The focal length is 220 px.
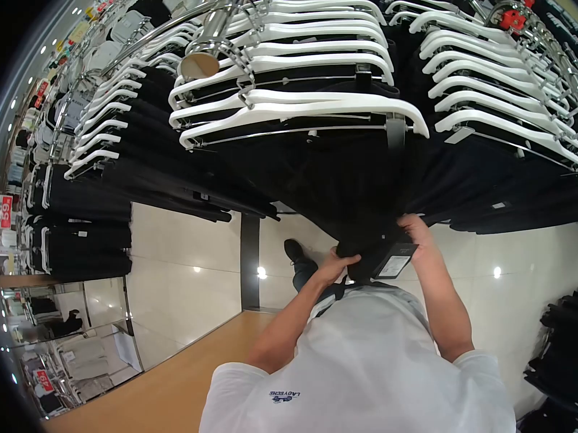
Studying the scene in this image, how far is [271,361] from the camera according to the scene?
0.394 m

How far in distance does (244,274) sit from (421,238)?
4.411 ft

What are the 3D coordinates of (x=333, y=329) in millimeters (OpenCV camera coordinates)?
(81, 214, 376)

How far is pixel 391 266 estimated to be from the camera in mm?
359

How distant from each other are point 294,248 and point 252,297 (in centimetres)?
47.6

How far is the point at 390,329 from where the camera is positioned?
1.021 feet

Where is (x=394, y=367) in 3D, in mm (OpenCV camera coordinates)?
(127, 191, 208)

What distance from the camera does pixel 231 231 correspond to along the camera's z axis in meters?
1.548

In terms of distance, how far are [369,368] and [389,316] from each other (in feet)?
0.546

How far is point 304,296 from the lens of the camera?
501 mm

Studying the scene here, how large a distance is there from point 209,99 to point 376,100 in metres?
0.271

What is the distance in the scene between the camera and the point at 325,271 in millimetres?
509

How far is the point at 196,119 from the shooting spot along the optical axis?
1.065 ft

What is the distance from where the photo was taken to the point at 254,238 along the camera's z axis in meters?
1.514

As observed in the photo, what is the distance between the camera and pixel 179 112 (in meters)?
0.290

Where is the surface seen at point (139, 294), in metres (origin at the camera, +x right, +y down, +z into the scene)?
(-1.509, 0.740, 1.737)
